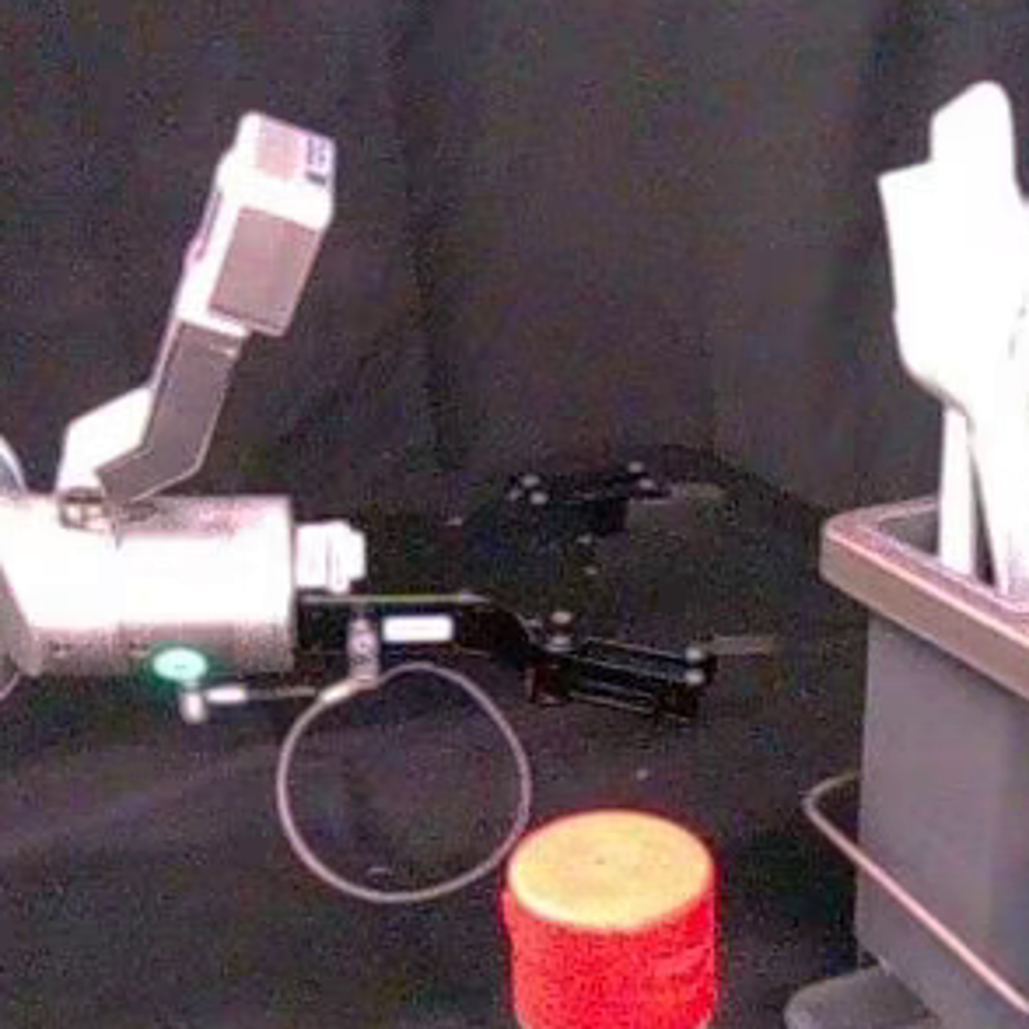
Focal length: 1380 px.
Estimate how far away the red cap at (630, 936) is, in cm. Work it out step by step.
Actual size ≈ 2.8 cm
Endpoints: (512, 936), (715, 936)
Apparent size = 715 - 512 = 203 px
Depth = focal length * actual size / apparent size = 1380 * 2.8 / 203 = 19.0 cm
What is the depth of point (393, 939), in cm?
45.4
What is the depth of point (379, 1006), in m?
0.425
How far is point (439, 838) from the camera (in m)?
0.507
